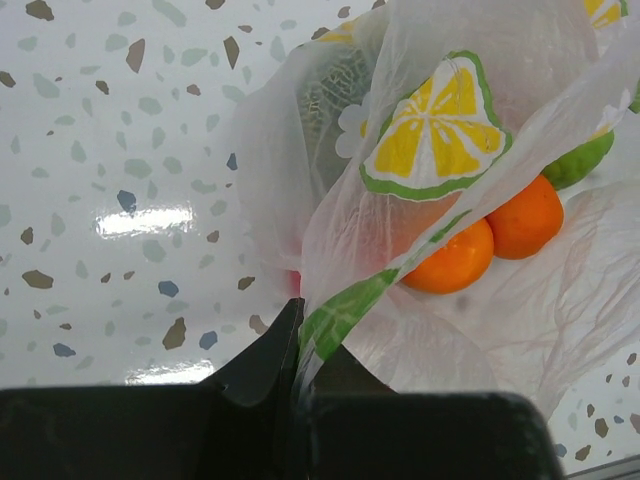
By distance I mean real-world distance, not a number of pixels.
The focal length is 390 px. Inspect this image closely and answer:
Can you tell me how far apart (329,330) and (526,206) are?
0.740 ft

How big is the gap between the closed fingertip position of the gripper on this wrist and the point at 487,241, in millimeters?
186

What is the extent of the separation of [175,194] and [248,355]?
0.245 metres

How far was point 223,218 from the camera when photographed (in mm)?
313

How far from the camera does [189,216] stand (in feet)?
1.011

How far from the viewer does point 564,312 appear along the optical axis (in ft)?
1.018

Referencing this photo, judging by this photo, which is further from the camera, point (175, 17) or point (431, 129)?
point (175, 17)

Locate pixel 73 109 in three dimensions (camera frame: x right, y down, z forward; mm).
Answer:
(-193, -102, 294)

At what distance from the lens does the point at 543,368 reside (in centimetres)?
30.6

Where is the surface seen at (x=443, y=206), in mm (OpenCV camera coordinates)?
(35, -11, 116)

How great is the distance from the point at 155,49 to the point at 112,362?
9.72 inches

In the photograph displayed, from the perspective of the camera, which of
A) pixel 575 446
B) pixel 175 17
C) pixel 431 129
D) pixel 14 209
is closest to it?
pixel 431 129

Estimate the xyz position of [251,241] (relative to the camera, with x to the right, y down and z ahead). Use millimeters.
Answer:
(-61, -1, 317)

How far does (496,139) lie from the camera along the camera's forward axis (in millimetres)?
117

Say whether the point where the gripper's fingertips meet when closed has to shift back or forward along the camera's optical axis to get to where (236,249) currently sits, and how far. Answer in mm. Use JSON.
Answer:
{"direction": "forward", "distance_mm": 166}

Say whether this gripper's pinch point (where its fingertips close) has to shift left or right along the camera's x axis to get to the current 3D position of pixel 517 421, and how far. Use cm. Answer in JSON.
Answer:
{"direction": "right", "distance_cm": 2.4}

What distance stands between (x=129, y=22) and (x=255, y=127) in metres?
0.129

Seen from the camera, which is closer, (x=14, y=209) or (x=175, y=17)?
(x=14, y=209)

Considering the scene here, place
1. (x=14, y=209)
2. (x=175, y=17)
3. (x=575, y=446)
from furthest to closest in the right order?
(x=575, y=446)
(x=175, y=17)
(x=14, y=209)

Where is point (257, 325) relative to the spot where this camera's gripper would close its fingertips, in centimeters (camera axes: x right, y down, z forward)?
(-4.8, 4.2, 16.7)

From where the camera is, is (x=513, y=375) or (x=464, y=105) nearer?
(x=464, y=105)

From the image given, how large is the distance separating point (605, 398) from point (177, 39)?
1.661 ft

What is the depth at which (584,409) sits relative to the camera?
0.370 metres

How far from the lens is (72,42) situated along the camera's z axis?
0.971ft

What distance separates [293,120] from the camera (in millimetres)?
278

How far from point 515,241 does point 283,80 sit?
0.216m

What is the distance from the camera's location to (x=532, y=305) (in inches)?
12.32
